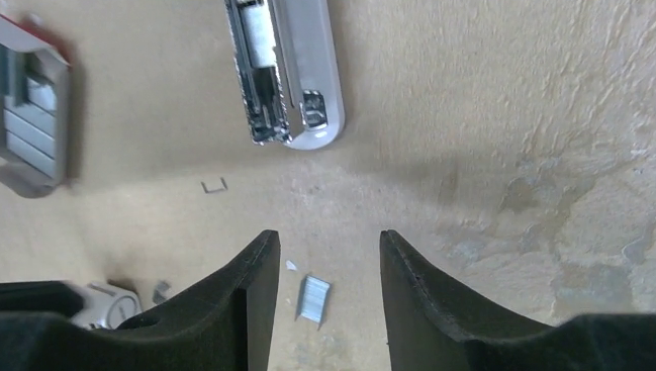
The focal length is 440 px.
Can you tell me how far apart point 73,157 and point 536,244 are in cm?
22.8

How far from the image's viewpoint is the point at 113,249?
255 millimetres

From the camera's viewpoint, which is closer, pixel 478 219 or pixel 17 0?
pixel 478 219

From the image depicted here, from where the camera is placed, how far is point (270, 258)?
125mm

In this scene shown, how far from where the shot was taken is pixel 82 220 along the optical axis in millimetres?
255

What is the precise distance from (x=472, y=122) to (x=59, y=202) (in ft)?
0.773

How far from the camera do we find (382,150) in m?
0.164

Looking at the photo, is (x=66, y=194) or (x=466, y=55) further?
(x=66, y=194)

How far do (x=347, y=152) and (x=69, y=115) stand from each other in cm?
15.0

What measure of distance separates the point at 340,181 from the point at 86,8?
0.134 m

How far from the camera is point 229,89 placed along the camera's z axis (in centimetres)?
17.9

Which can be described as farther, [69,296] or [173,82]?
[173,82]

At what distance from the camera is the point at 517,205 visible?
152 millimetres

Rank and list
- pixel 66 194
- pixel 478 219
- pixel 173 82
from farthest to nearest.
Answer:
1. pixel 66 194
2. pixel 173 82
3. pixel 478 219

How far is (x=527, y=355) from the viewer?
0.043m

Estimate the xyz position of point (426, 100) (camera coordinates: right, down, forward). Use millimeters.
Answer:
(34, -29, 150)

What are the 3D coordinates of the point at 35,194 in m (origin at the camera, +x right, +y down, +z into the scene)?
(-0.156, 0.005, 0.235)

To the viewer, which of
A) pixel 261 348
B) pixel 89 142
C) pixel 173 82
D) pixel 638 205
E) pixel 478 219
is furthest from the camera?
pixel 89 142

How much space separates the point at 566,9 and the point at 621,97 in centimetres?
3.0

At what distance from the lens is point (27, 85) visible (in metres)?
0.216

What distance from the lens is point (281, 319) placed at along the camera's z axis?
8.76 inches

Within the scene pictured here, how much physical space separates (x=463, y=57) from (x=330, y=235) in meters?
0.090

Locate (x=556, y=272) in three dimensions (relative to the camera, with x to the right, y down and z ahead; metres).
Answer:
(0.082, 0.031, 0.156)
